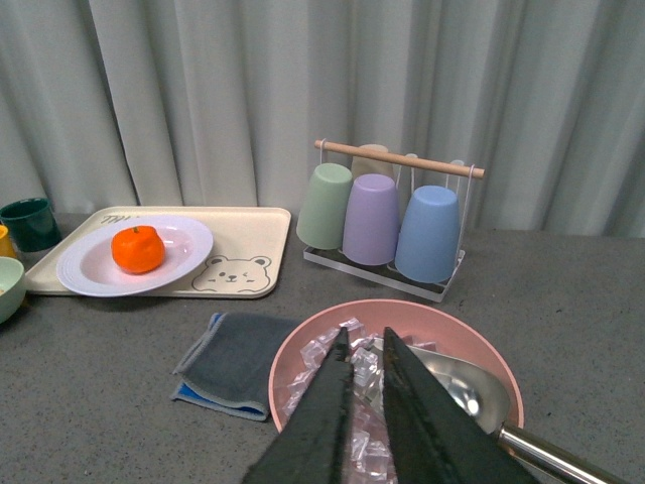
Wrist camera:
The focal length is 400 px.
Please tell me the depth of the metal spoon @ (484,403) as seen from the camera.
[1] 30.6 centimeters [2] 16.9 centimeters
1
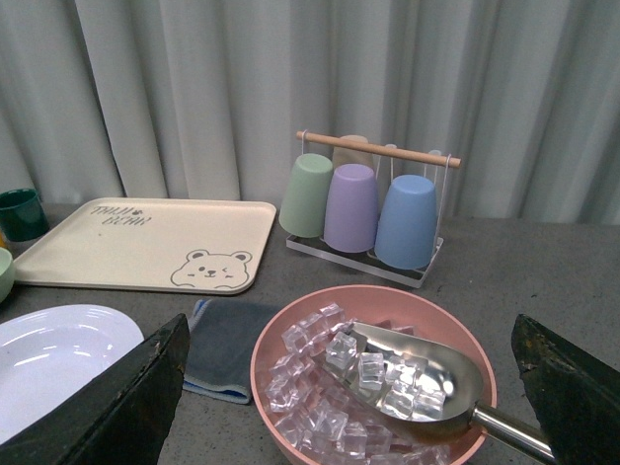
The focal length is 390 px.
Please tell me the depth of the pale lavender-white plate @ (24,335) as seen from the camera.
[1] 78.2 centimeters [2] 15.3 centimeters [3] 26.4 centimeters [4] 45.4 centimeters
4
